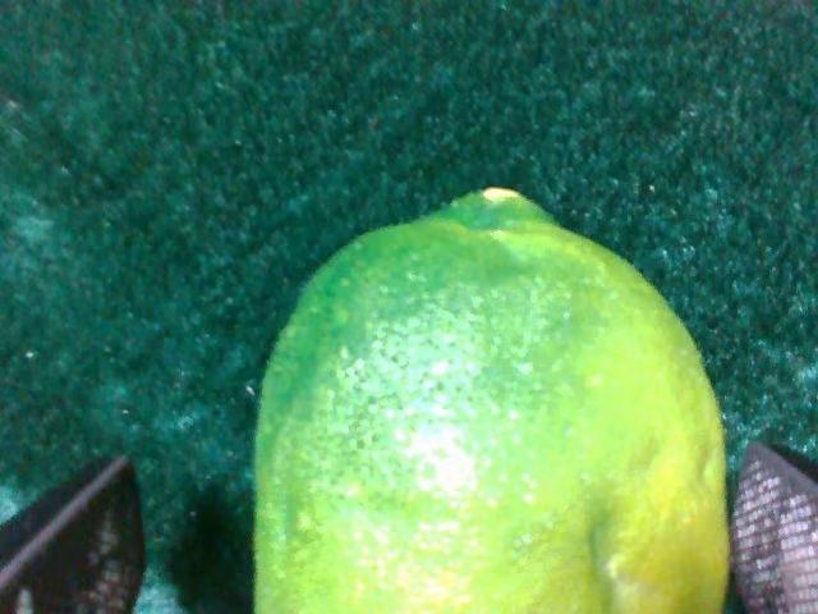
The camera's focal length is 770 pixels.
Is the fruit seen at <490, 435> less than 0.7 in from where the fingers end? no
